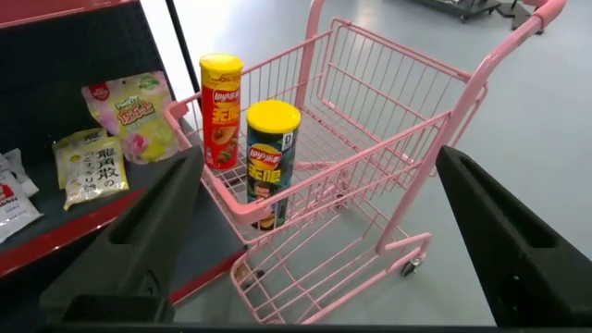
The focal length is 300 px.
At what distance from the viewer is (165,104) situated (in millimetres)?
695

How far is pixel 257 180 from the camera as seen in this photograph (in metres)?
0.41

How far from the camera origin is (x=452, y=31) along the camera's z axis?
7.524 feet

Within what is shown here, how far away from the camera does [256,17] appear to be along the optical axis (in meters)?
2.63

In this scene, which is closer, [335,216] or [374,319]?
[374,319]

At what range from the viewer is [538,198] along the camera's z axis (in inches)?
48.97

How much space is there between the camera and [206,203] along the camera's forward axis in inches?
43.45

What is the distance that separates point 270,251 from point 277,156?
741 mm

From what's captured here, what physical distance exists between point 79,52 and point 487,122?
171.9cm

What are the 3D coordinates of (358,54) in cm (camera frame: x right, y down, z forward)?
(45.9, -81.2, 207.9)

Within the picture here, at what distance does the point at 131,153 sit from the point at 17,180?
0.24 meters

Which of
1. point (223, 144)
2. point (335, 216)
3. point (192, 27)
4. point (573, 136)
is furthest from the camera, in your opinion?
point (192, 27)

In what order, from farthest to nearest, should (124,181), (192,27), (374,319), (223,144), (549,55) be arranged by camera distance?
1. (192,27)
2. (549,55)
3. (374,319)
4. (124,181)
5. (223,144)

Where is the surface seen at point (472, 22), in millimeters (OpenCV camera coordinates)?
(1434, -1192, 2388)

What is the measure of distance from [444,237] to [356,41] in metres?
1.62

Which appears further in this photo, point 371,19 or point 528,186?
point 371,19

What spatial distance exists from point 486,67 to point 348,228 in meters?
0.82

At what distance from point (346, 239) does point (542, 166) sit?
99.4cm

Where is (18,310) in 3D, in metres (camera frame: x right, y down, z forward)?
(-0.795, 0.399, 0.908)

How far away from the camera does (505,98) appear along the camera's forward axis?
1679 millimetres

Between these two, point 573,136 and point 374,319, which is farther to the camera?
point 573,136

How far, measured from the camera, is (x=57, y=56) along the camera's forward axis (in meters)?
0.71

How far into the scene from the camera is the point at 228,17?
264.2 cm
